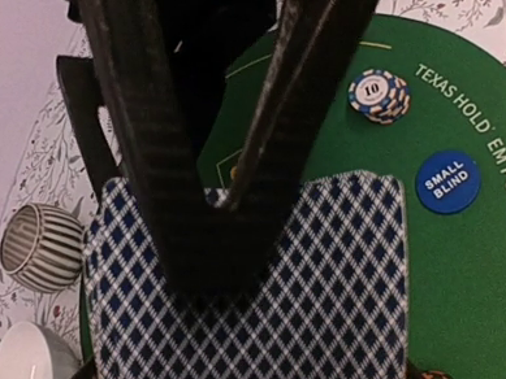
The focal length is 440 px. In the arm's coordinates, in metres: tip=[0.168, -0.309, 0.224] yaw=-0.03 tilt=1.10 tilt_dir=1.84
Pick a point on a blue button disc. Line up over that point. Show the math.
Blue button disc: pixel (450, 173)
Where the gripper would land: (250, 358)
Gap right in the image ≈ 0.045 m
Gap up in the image ≈ 0.130 m
Image right, in the arm's axes = (cos(yaw), sin(yaw)) = (cos(-0.03), sin(-0.03)) = (1.000, -0.030)
Image up, in the arm's axes = (-sin(yaw), cos(yaw)) = (0.030, 1.000)
Move = gap right · image right + gap up · image up = 0.045 · (1.000, -0.030) + 0.130 · (0.030, 1.000) = (0.049, 0.129) m
New position = tip + move = (0.168, -0.309) + (0.049, 0.129) = (0.217, -0.180) m
Length of the move = √(0.049² + 0.129²) = 0.138 m
Lined up before the move (within 0.02 m)? 0.138 ≥ 0.02, so no
